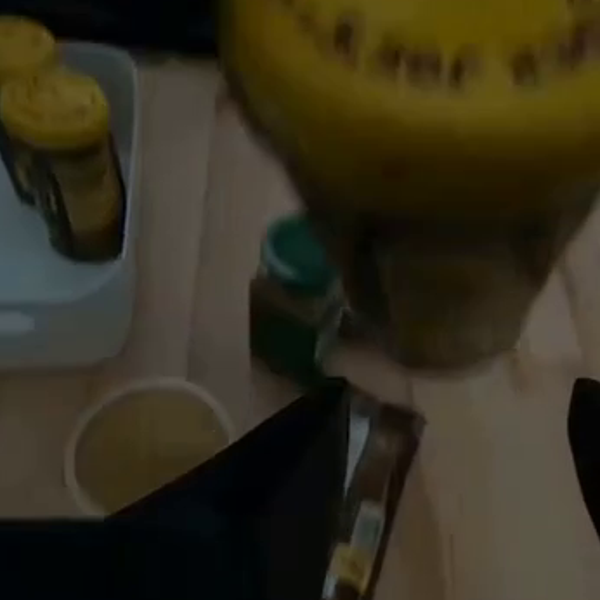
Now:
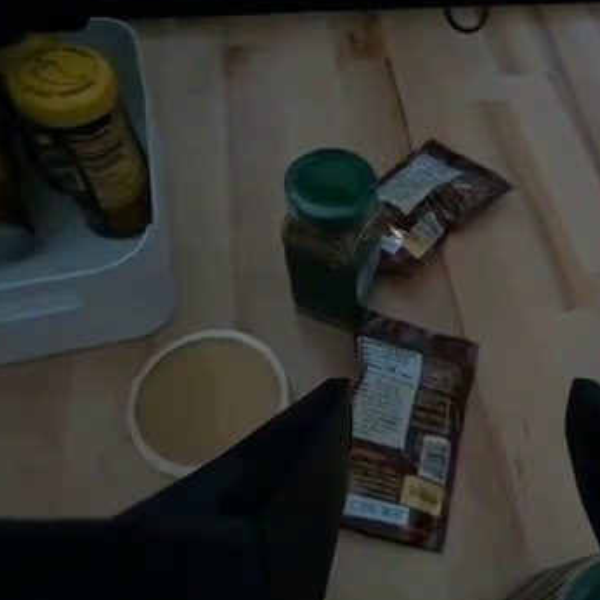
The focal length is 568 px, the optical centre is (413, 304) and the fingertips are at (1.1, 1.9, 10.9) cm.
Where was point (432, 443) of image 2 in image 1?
[368, 513]
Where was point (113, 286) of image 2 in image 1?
[70, 312]
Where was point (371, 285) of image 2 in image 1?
[329, 349]
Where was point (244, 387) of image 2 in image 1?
[190, 442]
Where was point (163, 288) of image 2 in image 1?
[120, 320]
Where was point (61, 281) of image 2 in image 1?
[18, 304]
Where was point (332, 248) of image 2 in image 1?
[297, 307]
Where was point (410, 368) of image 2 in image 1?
[356, 432]
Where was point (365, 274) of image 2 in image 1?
[324, 338]
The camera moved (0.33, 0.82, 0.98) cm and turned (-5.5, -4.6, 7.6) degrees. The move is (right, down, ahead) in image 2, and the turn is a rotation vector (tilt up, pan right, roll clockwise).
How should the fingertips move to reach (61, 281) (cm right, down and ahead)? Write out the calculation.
Match in image 1: (18, 304)
Lens distortion: small, but the point shifts too little to triangulate reliably
Depth ≈ 26.6 cm
Right of the camera ≈ -16.7 cm
Down from the camera ≈ -1.1 cm
From the fingertips = (right, down, depth) − fingertips = (-16.7, -1.1, 26.6) − (1.1, 1.9, 10.9) = (-17.8, -3.0, 15.7) cm
Between the fingers? no
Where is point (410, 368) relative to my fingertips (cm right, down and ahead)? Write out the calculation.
Match in image 1: (356, 432)
Lens distortion: small, but the point shifts too little to triangulate reliably
Depth ≈ 32.7 cm
Right of the camera = (x − centre x) × depth / focal length = (410 − 413) × 32.7 / 568 = -0.2 cm
Down from the camera = (y − centre y) × depth / focal length = (368 − 304) × 32.7 / 568 = 3.7 cm
From the fingertips = (right, down, depth) − fingertips = (-0.2, 3.7, 32.7) − (1.1, 1.9, 10.9) = (-1.3, 1.8, 21.8) cm
Between the fingers? no
